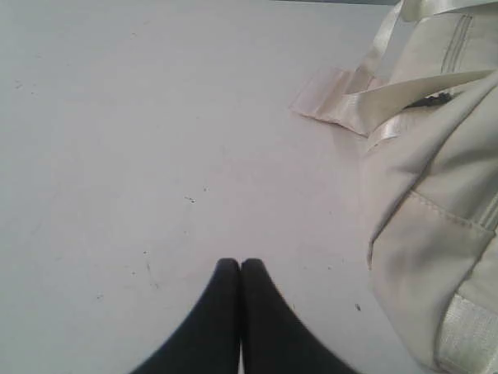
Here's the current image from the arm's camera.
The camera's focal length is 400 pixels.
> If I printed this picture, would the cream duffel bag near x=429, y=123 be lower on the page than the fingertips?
No.
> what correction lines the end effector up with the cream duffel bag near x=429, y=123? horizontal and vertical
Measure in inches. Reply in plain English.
You'd go 4.3in to the right and 0.8in up.
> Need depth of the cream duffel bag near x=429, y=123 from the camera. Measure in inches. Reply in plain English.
I'd estimate 9.2in.
